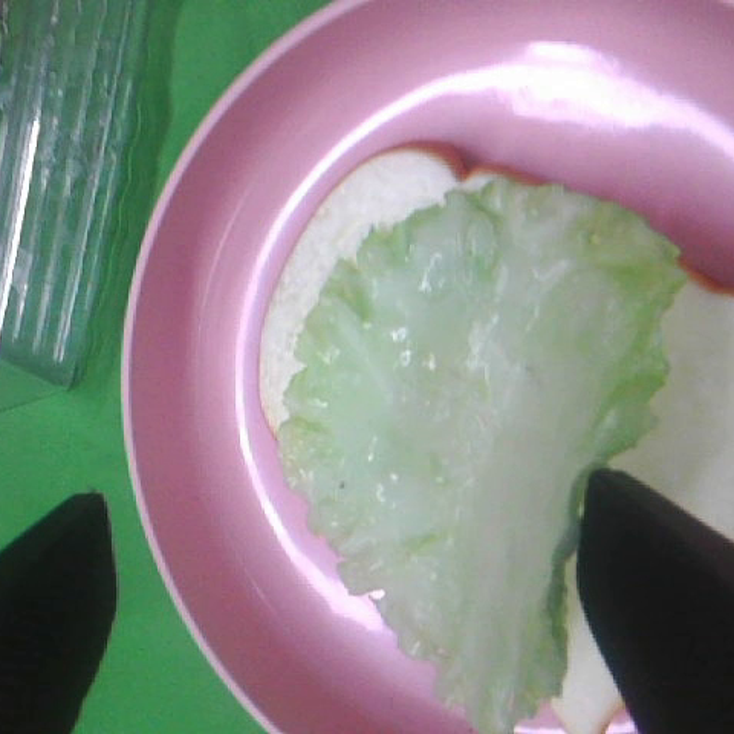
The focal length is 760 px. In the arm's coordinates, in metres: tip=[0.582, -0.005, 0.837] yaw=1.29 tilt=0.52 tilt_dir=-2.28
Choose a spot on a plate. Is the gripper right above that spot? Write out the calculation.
Plate: pixel (196, 306)
Going straight down, the gripper lands at: (485, 410)
Offset right in the picture ≈ -0.090 m
Offset up in the picture ≈ 0.022 m
Picture right, in the arm's axes = (cos(yaw), sin(yaw)) = (cos(1.29), sin(1.29)) = (0.277, 0.961)
Picture up, in the arm's axes = (-sin(yaw), cos(yaw)) = (-0.961, 0.277)
Move = offset right · picture right + offset up · picture up = -0.090 · (0.277, 0.961) + 0.022 · (-0.961, 0.277) = (-0.046, -0.080) m
New position = tip + move = (0.582, -0.005) + (-0.046, -0.080) = (0.536, -0.085) m
Length of the move = √((-0.046)² + (-0.080)²) = 0.092 m
Lined up (within 0.02 m)? 0.092 ≥ 0.02, so no
